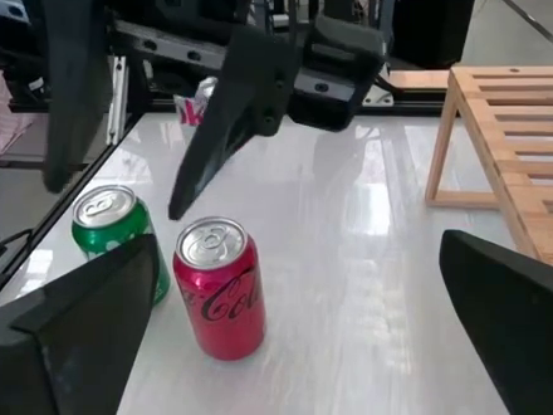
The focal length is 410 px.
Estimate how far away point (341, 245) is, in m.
0.467
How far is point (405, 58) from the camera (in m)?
2.874
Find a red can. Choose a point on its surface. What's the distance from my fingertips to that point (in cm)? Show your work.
Where the fingertips would meet: at (303, 257), depth ≈ 10.9 cm
Red can: at (223, 286), depth ≈ 29.4 cm
Ahead = object depth - fingertip depth = 29.4 - 10.9 = 18.5 cm
Right of the fingertips ≈ -4.0 cm
Down from the fingertips ≈ 5.2 cm
Straight-line distance = √(ahead² + right² + down²) = √(18.5² + (-4.0)² + 5.2²) = 19.6 cm
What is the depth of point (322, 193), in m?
0.543
